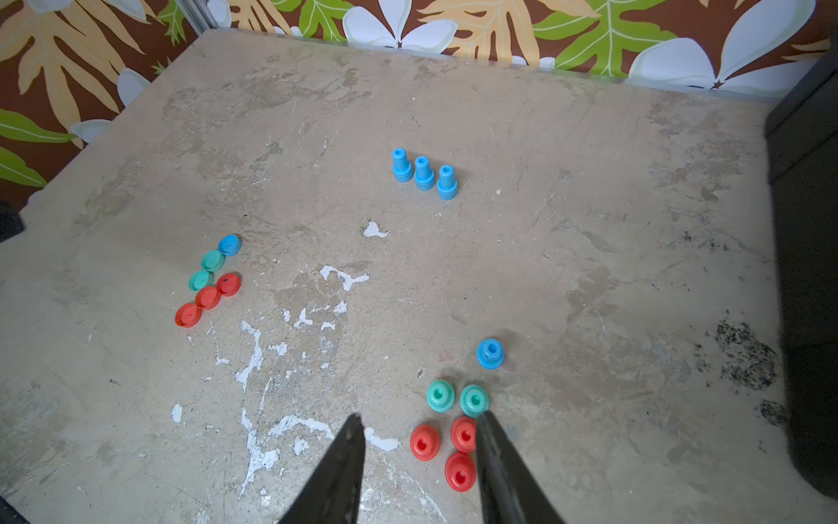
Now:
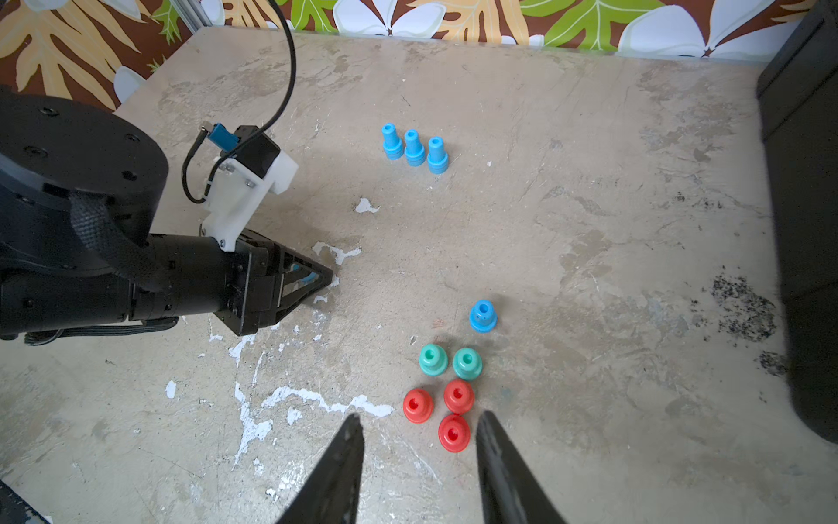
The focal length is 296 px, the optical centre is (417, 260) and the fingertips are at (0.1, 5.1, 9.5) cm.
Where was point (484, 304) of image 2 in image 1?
[493, 344]
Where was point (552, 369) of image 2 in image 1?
[557, 409]
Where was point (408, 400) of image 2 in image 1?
[416, 439]
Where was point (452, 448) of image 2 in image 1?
[459, 488]
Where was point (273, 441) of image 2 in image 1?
[279, 471]
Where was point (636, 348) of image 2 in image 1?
[639, 391]
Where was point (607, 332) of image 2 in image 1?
[612, 373]
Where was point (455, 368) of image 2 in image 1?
[461, 405]
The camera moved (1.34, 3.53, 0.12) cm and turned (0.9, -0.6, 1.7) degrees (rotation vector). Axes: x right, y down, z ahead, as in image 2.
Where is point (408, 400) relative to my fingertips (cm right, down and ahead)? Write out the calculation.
Match in image 1: (416, 439)
Lens distortion: small
Without the rotation = (416, 439) rotated by (-0.9, 0.6, -1.7) degrees = (425, 445)
Shift in y = 445 - 400 = 45 px
Pixels from centre = 445 - 260 = 185 px
Depth = (focal length * move down - pixels from centre * move ahead) / shift = (296 * 3.53 - 185 * 0.12) / 45 = (1044.88 - 22.2) / 45 = 1022.68 / 45 = 22.7 cm
Right of the camera ≈ -0.7 cm
Down from the camera ≈ 10.0 cm
From the fingertips = (right, down, depth) - fingertips = (-0.7, 10.0, 22.7) - (0.1, 5.1, 9.5) = (-0.8, 4.9, 13.2) cm
If I closed now, would that point be between the fingertips? no
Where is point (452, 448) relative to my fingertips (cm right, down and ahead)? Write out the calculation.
Match in image 1: (459, 488)
Lens distortion: small, but non-square pixels can throw off triangulation
Depth by eye ≈ 22.7 cm
Right of the camera ≈ 2.7 cm
Down from the camera ≈ 13.5 cm
From the fingertips = (right, down, depth) - fingertips = (2.7, 13.5, 22.7) - (0.1, 5.1, 9.5) = (2.6, 8.4, 13.2) cm
If I closed now, would that point be between the fingertips? no
